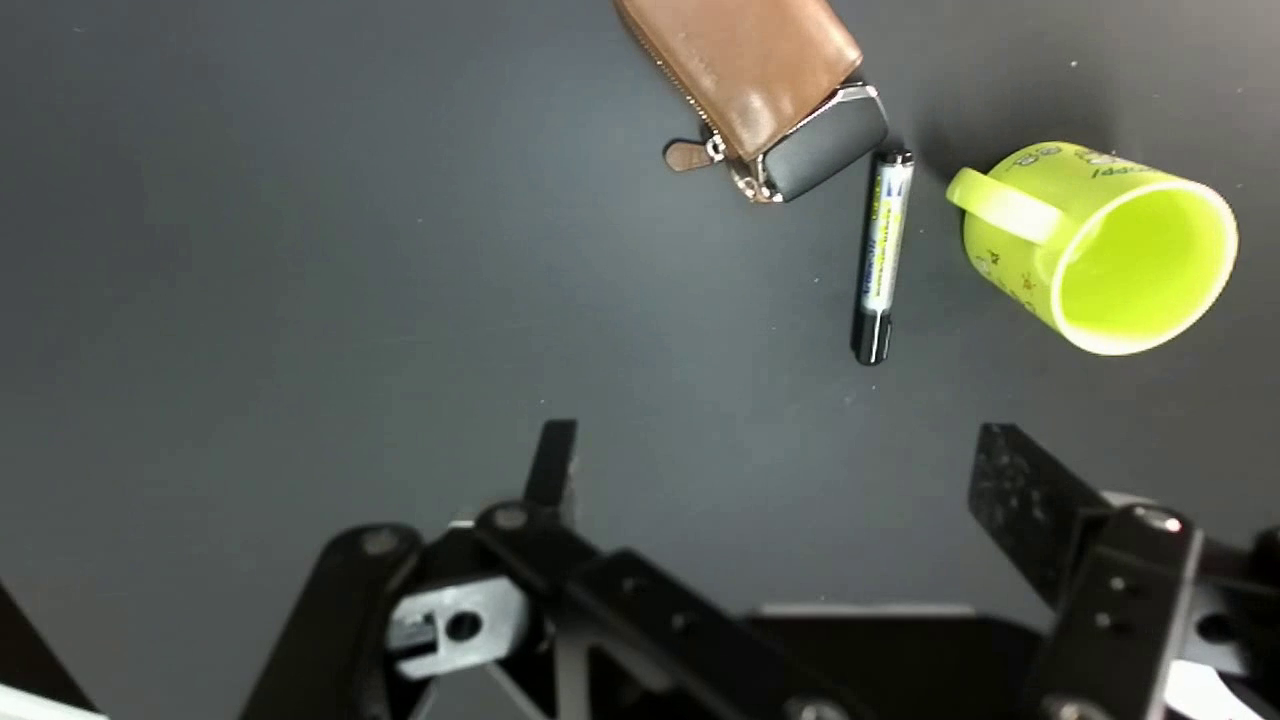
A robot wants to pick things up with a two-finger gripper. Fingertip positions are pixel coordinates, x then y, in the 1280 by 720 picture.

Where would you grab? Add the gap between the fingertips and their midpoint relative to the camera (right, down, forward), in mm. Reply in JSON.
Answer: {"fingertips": [[838, 307], [904, 272]], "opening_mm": 43, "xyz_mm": [136, -44, 438]}

